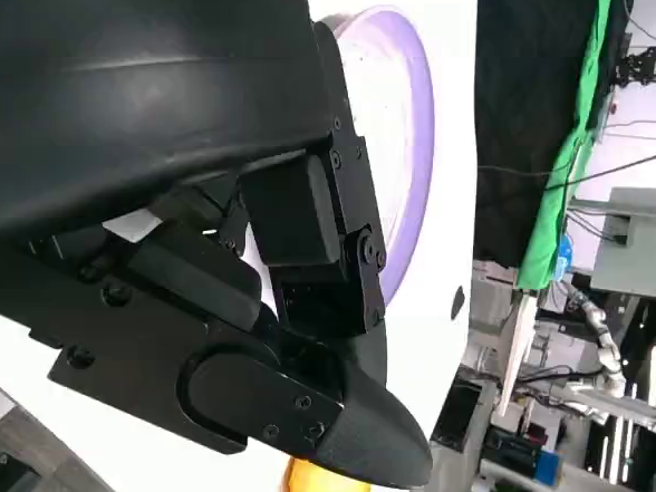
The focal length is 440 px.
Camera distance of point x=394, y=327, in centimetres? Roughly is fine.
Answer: 46
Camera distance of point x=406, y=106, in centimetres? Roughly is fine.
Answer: 31
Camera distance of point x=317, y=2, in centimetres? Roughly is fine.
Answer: 23
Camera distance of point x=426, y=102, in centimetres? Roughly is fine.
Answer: 32
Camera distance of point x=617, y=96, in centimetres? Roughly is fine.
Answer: 113
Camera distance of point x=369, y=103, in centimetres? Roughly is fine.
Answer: 27
